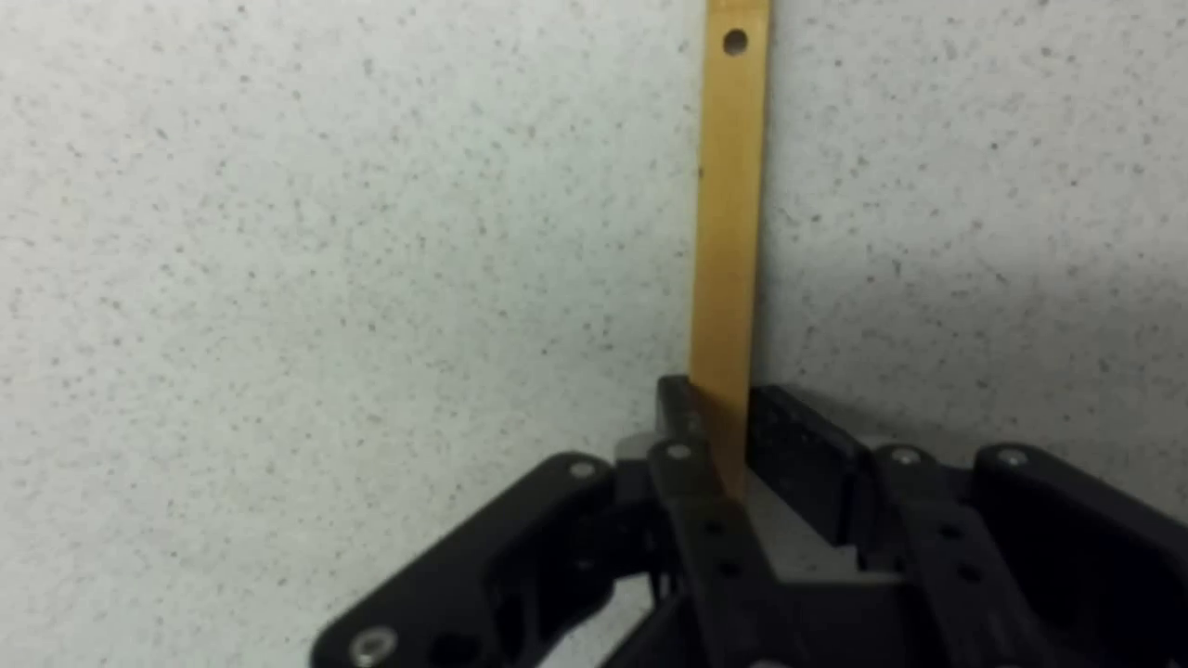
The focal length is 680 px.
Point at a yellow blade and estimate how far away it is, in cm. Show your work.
Position in the image: (731, 89)
Edges: (696, 245), (756, 248)
Size in the image = sqrt((756 - 696)^2 + (248 - 245)^2) = 60 px
Physical size: about 1.4 cm
Distance from the camera = focal length * physical size / size in the image = 680 * 1.4 / 60 = 15.9 cm
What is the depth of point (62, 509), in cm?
19.8
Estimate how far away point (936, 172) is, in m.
0.150
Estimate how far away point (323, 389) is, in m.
0.179
